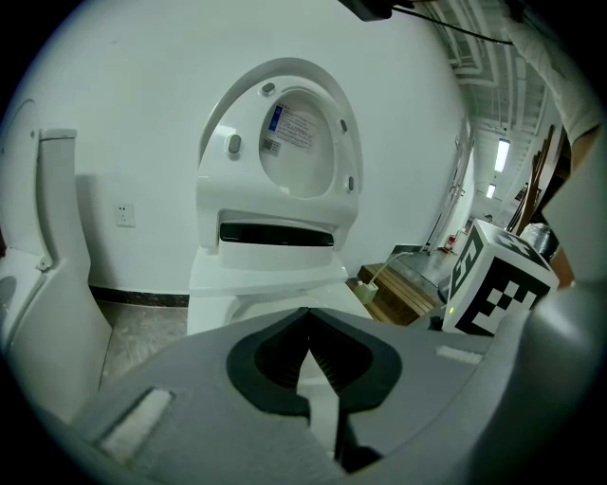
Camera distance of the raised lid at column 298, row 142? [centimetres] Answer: 35.1
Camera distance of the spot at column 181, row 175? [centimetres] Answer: 33.7
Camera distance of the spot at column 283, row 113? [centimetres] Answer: 30.6
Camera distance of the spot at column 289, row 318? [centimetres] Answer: 8.8
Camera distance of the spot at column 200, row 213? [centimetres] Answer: 22.7
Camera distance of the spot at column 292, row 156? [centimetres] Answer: 35.5
